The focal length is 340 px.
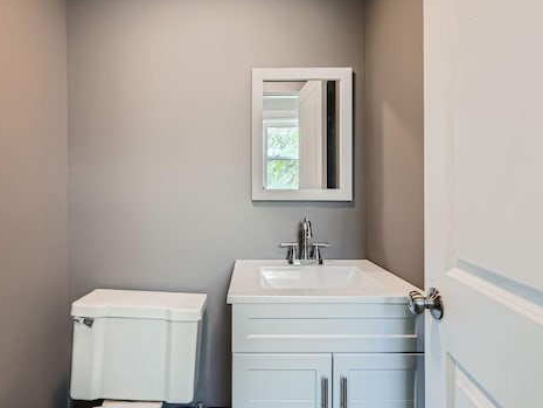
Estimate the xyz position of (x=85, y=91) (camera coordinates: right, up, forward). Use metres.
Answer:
(-0.91, 0.55, 1.61)

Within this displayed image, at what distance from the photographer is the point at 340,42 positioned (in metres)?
1.68

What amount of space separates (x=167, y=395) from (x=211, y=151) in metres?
1.07

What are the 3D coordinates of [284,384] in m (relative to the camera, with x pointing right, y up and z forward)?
(0.04, -0.59, 1.16)

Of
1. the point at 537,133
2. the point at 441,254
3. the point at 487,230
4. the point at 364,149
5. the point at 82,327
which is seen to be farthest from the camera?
the point at 364,149

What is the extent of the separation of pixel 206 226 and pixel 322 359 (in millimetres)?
824

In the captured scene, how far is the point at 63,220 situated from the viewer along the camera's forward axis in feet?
5.26

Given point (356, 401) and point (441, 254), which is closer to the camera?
point (441, 254)

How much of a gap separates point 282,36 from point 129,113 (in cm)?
84

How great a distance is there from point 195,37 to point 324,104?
2.33ft

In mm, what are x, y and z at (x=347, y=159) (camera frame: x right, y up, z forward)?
(371, 222, 1702)

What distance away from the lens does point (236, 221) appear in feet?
5.57

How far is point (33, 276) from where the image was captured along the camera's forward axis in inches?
54.9

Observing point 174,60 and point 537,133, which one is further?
point 174,60

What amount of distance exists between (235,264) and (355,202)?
0.67m

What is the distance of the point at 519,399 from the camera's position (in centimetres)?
57

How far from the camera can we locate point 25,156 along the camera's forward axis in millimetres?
1324

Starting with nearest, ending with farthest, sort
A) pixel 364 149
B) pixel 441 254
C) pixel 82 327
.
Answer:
1. pixel 441 254
2. pixel 82 327
3. pixel 364 149

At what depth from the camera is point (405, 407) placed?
46.0 inches

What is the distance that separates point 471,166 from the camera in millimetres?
686

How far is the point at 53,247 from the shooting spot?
1.53m

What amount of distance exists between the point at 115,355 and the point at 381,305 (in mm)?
1065

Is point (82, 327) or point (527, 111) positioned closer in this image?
point (527, 111)
